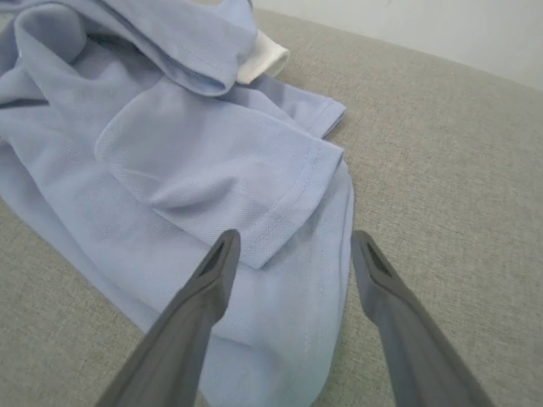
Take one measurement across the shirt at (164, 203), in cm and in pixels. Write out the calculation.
True span ≈ 19.9 cm
Edges: (7, 203), (353, 203)
Span in the image = 353 − 7 = 346 px
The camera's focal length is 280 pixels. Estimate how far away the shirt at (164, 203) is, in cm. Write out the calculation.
Distance = focal length × true span ÷ span in the image = 280 × 19.9 ÷ 346 = 16.1 cm
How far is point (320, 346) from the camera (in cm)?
13.0
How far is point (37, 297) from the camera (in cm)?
15.0
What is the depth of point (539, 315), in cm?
15.5
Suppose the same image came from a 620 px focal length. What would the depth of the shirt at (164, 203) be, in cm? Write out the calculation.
Distance = focal length × true span ÷ span in the image = 620 × 19.9 ÷ 346 = 35.7 cm
